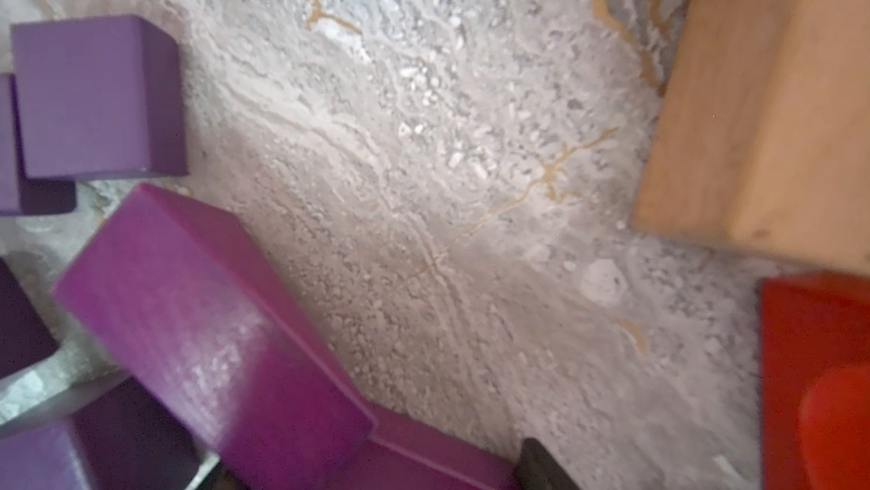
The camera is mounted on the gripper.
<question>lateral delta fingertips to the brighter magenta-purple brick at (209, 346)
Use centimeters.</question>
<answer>3.2 cm to the left.</answer>
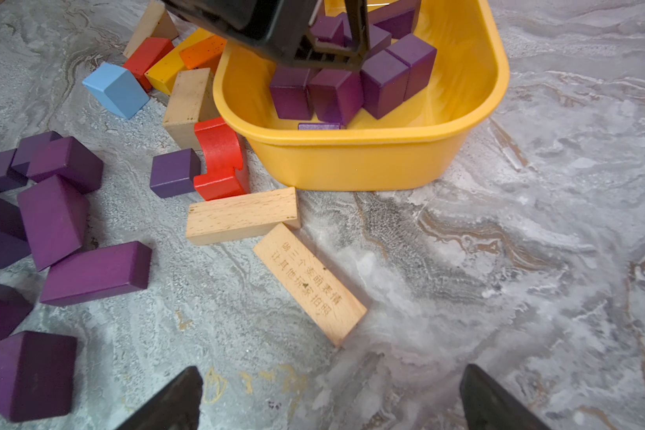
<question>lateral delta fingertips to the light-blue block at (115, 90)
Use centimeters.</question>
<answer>18.8 cm to the left.</answer>
